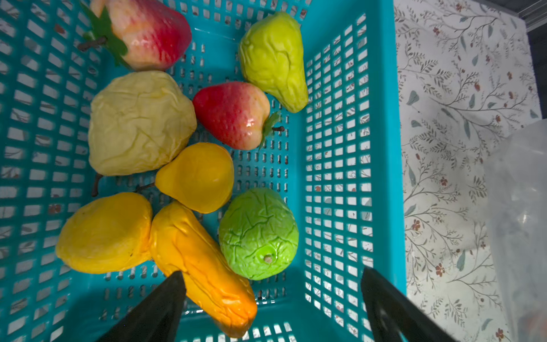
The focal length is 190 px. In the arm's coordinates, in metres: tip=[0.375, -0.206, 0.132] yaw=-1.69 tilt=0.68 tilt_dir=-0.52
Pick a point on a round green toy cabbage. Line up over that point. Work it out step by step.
Round green toy cabbage: pixel (257, 229)
Spot straight below the gripper: (250, 254)
Gap right in the picture ≈ 0.004 m
Gap up in the picture ≈ 0.017 m
Picture right, in the arm's axes = (cos(yaw), sin(yaw)) = (cos(-1.69), sin(-1.69)) = (-0.119, -0.993)
Picture up, in the arm's axes = (-sin(yaw), cos(yaw)) = (0.993, -0.119)
Move = gap right × picture right + gap up × picture up = 0.004 × (-0.119, -0.993) + 0.017 × (0.993, -0.119) = (0.016, -0.006) m
Goal = tip + move = (0.375, -0.206) + (0.016, -0.006) = (0.391, -0.212) m
Length of the move = √(0.016² + (-0.006)²) = 0.017 m
Lined up to begin with (within 0.02 m)? 0.017 < 0.02, so yes
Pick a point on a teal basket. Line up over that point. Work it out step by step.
Teal basket: pixel (329, 163)
Spot straight below the gripper: (250, 254)
Gap right in the picture ≈ 0.083 m
Gap up in the picture ≈ 0.072 m
Picture right, in the arm's axes = (cos(yaw), sin(yaw)) = (cos(-1.69), sin(-1.69)) = (-0.119, -0.993)
Picture up, in the arm's axes = (-sin(yaw), cos(yaw)) = (0.993, -0.119)
Move = gap right × picture right + gap up × picture up = 0.083 × (-0.119, -0.993) + 0.072 × (0.993, -0.119) = (0.062, -0.091) m
Goal = tip + move = (0.375, -0.206) + (0.062, -0.091) = (0.437, -0.297) m
Length of the move = √(0.062² + (-0.091)²) = 0.110 m
Lined up to begin with (within 0.02 m)? 0.110 ≥ 0.02, so no
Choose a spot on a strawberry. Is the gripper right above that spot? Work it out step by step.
Strawberry: pixel (145, 32)
Spot straight below the gripper: (250, 254)
Gap right in the picture ≈ -0.083 m
Gap up in the picture ≈ 0.157 m
Picture right, in the arm's axes = (cos(yaw), sin(yaw)) = (cos(-1.69), sin(-1.69)) = (-0.119, -0.993)
Picture up, in the arm's axes = (-sin(yaw), cos(yaw)) = (0.993, -0.119)
Move = gap right × picture right + gap up × picture up = -0.083 × (-0.119, -0.993) + 0.157 × (0.993, -0.119) = (0.166, 0.064) m
Goal = tip + move = (0.375, -0.206) + (0.166, 0.064) = (0.541, -0.142) m
Length of the move = √(0.166² + 0.064²) = 0.178 m
Lined up (within 0.02 m)? 0.178 ≥ 0.02, so no
